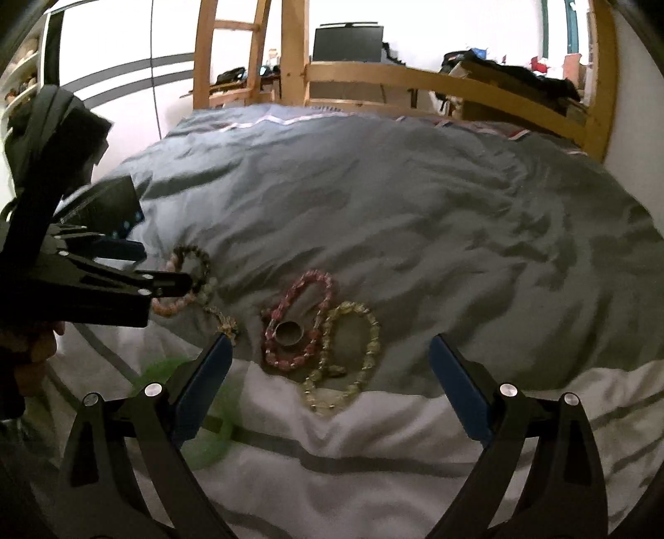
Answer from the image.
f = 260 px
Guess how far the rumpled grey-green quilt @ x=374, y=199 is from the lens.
Roughly 26.8 centimetres.
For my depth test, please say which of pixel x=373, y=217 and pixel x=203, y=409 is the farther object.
Pixel x=373, y=217.
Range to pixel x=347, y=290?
Roughly 18.3 centimetres.
